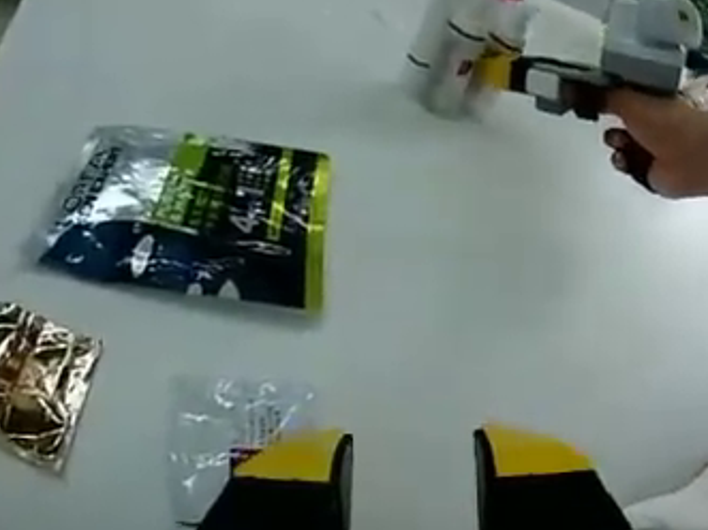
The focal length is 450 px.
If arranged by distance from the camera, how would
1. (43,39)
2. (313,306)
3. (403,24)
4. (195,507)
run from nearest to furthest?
(195,507) → (313,306) → (43,39) → (403,24)

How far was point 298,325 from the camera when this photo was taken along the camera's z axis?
8.44 inches

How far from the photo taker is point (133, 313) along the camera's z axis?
0.19 meters

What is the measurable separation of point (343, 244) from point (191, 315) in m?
0.10

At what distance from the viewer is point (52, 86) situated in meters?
0.27

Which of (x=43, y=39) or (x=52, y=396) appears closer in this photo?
(x=52, y=396)

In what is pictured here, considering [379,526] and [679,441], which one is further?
[679,441]

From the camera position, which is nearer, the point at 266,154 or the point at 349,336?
the point at 349,336

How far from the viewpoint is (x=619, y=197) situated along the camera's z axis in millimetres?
404

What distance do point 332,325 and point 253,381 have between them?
0.05 meters

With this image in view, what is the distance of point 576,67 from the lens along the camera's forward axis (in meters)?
0.32

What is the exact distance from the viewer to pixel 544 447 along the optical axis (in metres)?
0.10

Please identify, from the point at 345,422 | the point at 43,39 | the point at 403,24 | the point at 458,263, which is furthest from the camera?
the point at 403,24

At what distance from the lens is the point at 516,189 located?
34.5cm

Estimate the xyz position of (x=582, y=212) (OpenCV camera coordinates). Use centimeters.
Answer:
(20.0, -4.4, 35.8)

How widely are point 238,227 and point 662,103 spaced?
29.7 centimetres

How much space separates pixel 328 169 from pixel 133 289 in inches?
5.55

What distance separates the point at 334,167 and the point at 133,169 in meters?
0.13

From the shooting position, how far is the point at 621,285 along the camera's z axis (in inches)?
12.12

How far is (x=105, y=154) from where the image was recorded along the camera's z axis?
0.24 meters

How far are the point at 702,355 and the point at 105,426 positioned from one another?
402 mm

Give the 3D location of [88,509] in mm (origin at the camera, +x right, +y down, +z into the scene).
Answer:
(-103, 94, 132)

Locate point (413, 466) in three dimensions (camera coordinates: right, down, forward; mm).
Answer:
(24, 89, 183)
